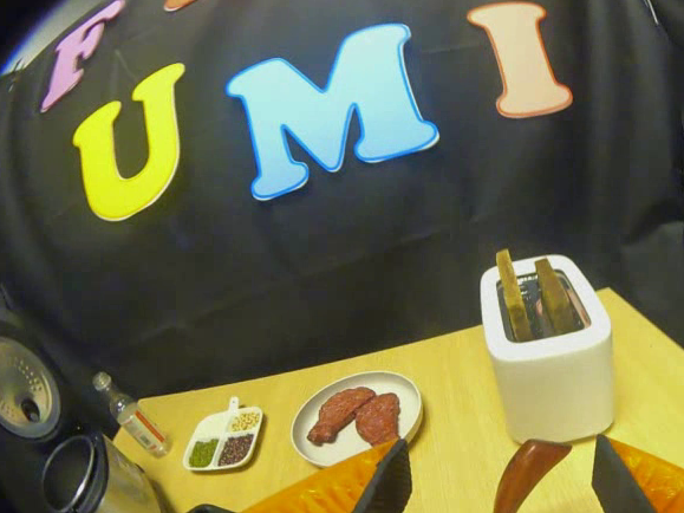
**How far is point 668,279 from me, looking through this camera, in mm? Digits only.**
561

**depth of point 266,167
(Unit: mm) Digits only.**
687

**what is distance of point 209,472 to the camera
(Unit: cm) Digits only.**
50.6

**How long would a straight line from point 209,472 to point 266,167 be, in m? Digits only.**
0.592

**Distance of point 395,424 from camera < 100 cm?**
Yes

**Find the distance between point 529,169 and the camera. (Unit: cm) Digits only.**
63.3

